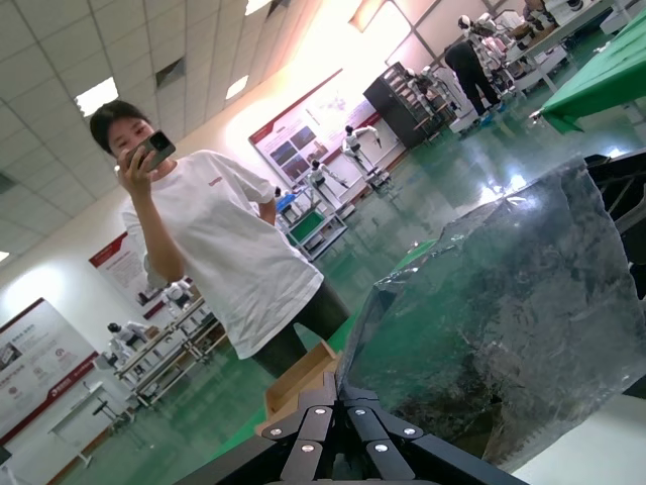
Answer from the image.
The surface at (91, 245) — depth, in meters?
7.781 meters
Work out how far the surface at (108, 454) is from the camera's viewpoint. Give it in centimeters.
632.6 centimeters
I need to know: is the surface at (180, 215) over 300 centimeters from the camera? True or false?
false
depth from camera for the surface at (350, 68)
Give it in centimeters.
938.6 centimeters
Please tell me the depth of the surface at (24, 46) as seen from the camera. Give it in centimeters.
364.1 centimeters
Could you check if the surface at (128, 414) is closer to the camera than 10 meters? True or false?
true
